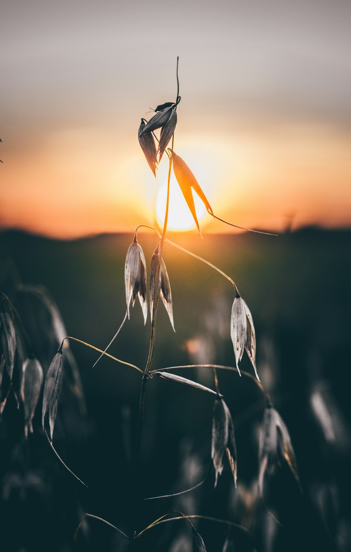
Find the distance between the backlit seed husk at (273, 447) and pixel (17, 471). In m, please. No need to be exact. ~0.10 m
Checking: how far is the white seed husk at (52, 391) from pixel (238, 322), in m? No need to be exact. It comes to 0.05 m.
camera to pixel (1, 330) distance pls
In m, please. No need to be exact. I'd estimate 0.10 m.
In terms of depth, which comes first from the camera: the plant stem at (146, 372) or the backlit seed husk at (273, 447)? Should be the plant stem.
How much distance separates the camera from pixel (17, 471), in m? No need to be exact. That's 0.14 m.
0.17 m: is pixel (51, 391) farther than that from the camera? No
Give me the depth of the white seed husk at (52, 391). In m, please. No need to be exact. Approximately 0.09 m.
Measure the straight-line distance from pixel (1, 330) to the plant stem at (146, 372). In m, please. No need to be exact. Roughly 0.05 m.
